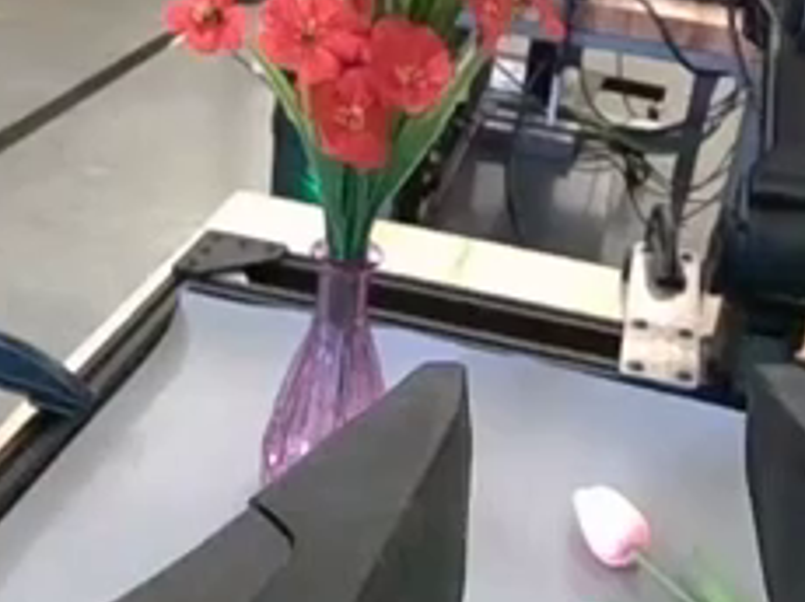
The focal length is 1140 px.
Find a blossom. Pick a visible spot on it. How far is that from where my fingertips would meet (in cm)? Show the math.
Where the fingertips would meet: at (623, 424), depth: about 11.0 cm
Blossom: at (617, 530), depth: about 57.7 cm
Ahead = object depth - fingertip depth = 57.7 - 11.0 = 46.7 cm
Right of the fingertips: about 4.0 cm
Down from the fingertips: about 13.6 cm
Distance = sqrt(ahead^2 + right^2 + down^2) = sqrt(46.7^2 + 4.0^2 + 13.6^2) = 48.8 cm
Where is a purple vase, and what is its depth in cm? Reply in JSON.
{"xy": [337, 379], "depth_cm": 55.0}
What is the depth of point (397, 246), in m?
0.843
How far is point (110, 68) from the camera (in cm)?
346.0
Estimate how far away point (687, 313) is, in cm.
78.1
